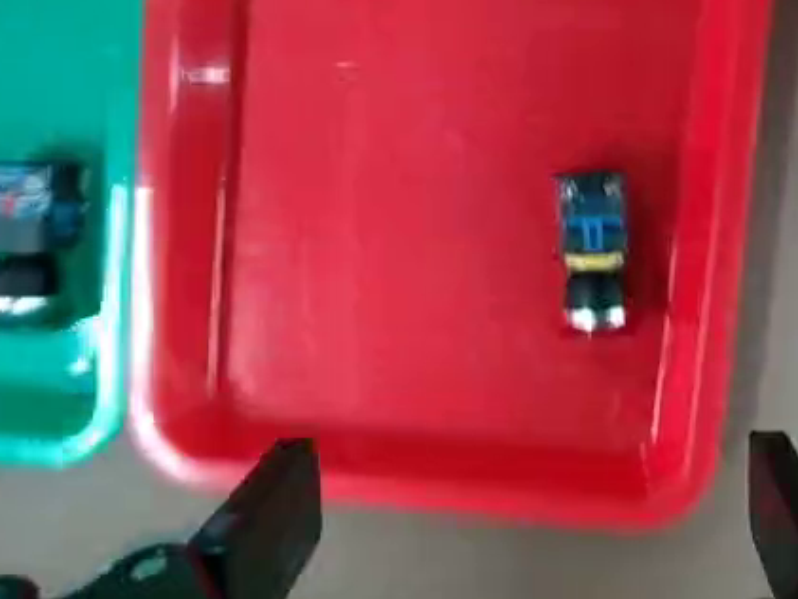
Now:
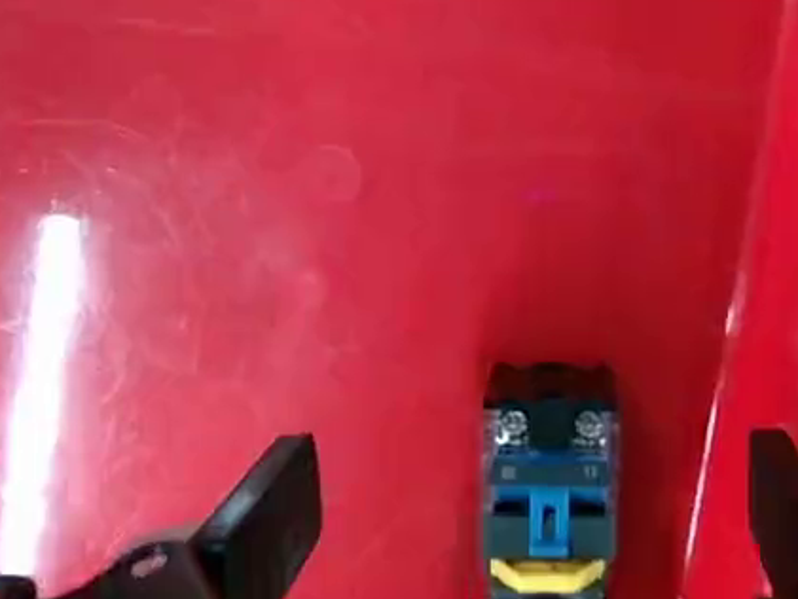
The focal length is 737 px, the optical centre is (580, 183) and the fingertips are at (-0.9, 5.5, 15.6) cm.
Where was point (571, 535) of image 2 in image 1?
[604, 241]
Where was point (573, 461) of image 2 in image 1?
[602, 202]
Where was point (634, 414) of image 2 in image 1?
[635, 195]
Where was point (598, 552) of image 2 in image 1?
[618, 247]
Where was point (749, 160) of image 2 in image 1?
[688, 51]
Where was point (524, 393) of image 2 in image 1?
[575, 174]
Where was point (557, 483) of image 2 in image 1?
[595, 214]
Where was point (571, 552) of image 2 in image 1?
[605, 249]
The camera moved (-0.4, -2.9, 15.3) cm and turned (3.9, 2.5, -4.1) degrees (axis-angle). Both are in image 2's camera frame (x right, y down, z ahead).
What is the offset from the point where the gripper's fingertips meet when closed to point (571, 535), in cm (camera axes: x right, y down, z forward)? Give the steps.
In image 1: (604, 241)
Lens distortion: small
Without the rotation = (604, 241) rotated by (-3.9, -2.5, 4.1) degrees = (566, 292)
Disparity in y = 292 - 535 = -243 px
Pixels from centre = 292 - 183 = 109 px
Depth = (focal length * move down - pixels from centre * move ahead) / disparity = (737 * (-2.9) - 109 * 15.3) / (-243) = (-2137.3 - 1667.7) / (-243) = -3805 / (-243) = 15.7 cm
Right of the camera = (x - centre x) * depth / focal length = (571 - 580) * 15.7 / 737 = -0.2 cm
Down from the camera = (y - centre y) * depth / focal length = (535 - 183) * 15.7 / 737 = 7.5 cm
From the fingertips = (right, down, depth) - fingertips = (-0.2, 7.5, 15.7) - (-0.9, 5.5, 15.6) = (0.7, 2.0, 0.1) cm
Is that point where the fingertips would close? no
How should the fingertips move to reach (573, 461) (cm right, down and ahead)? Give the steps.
In image 1: (602, 202)
Lens distortion: small
Without the rotation = (602, 202) rotated by (-3.9, -2.5, 4.1) degrees = (567, 253)
Disparity in y = 253 - 461 = -208 px
Pixels from centre = 253 - 183 = 70 px
Depth = (focal length * move down - pixels from centre * move ahead) / disparity = (737 * (-2.9) - 70 * 15.3) / (-208) = (-2137.3 - 1071) / (-208) = -3208.3 / (-208) = 15.4 cm
Right of the camera = (x - centre x) * depth / focal length = (573 - 580) * 15.4 / 737 = -0.1 cm
Down from the camera = (y - centre y) * depth / focal length = (461 - 183) * 15.4 / 737 = 5.8 cm
From the fingertips = (right, down, depth) - fingertips = (-0.1, 5.8, 15.4) - (-0.9, 5.5, 15.6) = (0.8, 0.3, -0.2) cm
Is that point where the fingertips would close? yes
